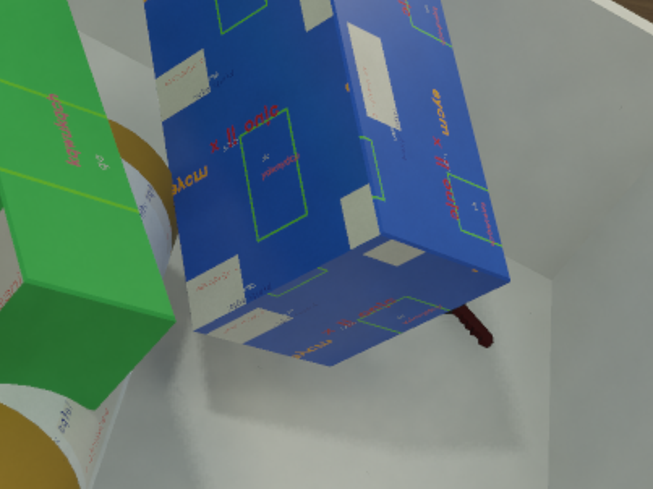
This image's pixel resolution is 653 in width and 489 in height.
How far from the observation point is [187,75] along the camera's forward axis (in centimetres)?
50.4

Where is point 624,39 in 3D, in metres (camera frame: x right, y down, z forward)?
(0.111, -0.077, 0.607)

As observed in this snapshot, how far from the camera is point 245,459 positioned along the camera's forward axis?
515 millimetres

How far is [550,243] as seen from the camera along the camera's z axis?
666 mm

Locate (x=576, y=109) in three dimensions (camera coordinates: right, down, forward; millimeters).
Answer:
(96, -52, 627)

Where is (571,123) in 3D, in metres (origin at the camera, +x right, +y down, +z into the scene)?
(0.095, -0.047, 0.631)

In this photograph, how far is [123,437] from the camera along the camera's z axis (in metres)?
0.495

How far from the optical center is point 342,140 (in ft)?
1.494

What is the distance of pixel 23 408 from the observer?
15.42 inches

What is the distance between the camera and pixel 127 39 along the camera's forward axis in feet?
2.079

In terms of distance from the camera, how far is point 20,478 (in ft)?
1.241

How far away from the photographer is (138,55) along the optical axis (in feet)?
2.091
